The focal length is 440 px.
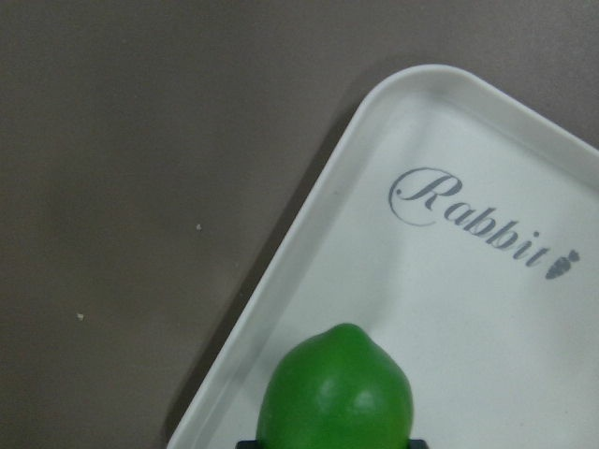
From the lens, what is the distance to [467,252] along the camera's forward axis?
19.1 centimetres

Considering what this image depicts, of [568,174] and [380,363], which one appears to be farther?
[568,174]

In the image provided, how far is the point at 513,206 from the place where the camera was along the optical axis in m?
0.191

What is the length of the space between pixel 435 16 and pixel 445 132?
0.050 m

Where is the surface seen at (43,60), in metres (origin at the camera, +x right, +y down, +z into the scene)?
(-0.108, -0.070, 0.182)

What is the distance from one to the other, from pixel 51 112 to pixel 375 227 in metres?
0.146

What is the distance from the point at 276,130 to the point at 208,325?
90 millimetres

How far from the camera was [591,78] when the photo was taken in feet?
0.624

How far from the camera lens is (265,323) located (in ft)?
0.618

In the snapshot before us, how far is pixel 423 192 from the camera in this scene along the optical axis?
189 millimetres

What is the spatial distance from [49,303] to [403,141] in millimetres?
168

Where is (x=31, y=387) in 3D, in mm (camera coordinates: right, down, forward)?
(-117, 70, 189)

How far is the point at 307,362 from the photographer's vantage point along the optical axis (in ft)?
0.464

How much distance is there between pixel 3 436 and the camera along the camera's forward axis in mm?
190

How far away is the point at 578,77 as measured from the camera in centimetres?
19.0

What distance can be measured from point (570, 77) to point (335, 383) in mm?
166

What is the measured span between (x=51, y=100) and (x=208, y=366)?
0.132m

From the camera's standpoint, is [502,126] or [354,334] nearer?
[354,334]

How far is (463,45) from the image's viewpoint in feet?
0.615

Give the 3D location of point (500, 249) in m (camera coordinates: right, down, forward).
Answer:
(0.088, 0.010, 0.191)
